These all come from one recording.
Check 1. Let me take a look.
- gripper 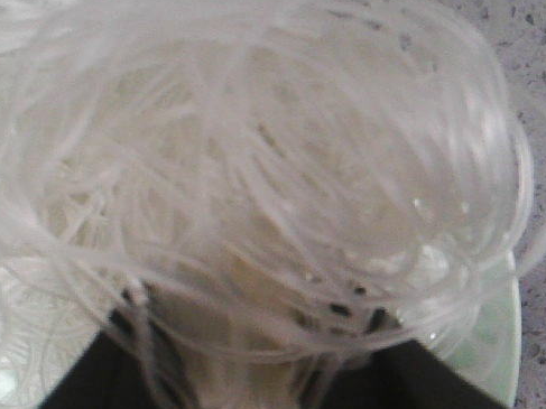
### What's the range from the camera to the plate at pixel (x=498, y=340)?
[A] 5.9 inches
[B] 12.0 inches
A

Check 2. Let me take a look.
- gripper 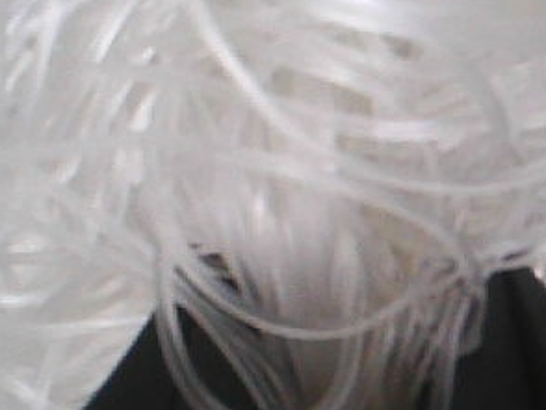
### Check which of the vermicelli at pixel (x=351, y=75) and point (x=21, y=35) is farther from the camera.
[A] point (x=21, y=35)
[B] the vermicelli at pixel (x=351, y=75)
A

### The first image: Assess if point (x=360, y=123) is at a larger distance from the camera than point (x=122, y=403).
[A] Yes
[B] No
A

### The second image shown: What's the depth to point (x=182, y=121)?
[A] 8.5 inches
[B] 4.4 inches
B

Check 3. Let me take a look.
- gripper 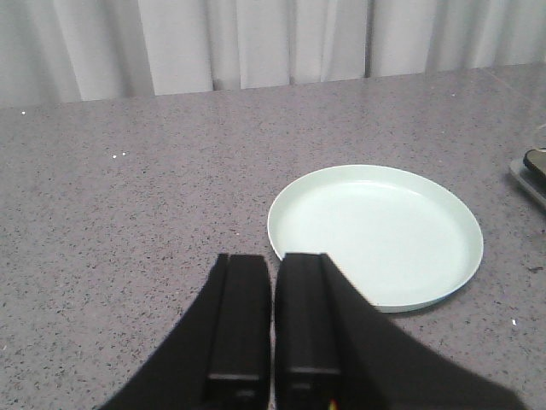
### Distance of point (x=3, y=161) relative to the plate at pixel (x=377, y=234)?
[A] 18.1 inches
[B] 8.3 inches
A

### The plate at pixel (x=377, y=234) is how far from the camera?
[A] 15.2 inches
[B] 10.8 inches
A

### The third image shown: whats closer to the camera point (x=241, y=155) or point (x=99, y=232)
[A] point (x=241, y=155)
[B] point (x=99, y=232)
B

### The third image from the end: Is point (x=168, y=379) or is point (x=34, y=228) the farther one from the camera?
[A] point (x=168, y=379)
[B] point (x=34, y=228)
B

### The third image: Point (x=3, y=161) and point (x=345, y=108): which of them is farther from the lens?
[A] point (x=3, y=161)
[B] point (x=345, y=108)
B

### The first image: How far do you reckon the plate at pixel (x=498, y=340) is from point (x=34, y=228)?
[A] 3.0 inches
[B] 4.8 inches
B

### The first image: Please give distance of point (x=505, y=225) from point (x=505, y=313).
0.9 inches

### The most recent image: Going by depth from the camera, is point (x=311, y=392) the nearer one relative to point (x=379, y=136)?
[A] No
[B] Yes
B

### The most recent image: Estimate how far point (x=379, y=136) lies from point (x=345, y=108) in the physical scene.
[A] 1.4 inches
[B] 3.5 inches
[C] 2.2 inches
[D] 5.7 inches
B

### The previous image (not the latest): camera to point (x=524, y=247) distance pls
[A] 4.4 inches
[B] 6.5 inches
A

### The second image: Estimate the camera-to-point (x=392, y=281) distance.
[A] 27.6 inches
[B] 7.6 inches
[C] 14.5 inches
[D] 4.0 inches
D

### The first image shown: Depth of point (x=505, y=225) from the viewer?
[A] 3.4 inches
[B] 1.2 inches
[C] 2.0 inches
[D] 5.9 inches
D

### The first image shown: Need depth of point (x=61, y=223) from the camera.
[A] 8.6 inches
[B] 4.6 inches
B

